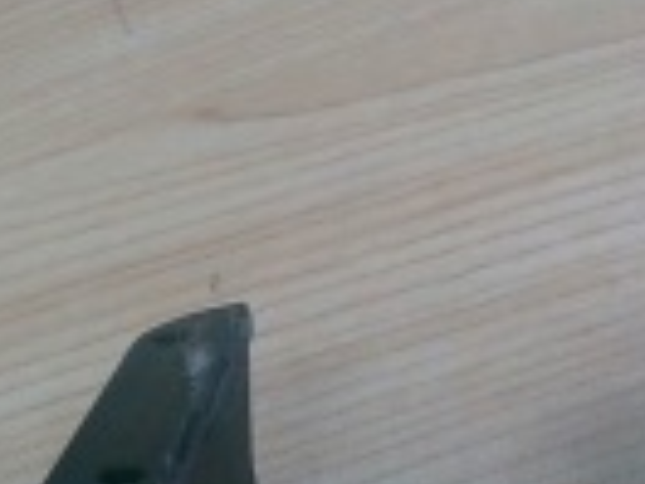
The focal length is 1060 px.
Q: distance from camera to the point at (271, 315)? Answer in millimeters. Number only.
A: 135
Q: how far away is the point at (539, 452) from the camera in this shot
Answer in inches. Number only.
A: 4.6
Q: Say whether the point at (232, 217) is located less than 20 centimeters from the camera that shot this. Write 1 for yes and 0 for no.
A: 1
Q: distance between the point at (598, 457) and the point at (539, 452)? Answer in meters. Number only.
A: 0.007
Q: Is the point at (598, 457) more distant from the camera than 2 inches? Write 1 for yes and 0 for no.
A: 1
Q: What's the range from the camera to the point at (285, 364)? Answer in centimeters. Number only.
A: 13.0
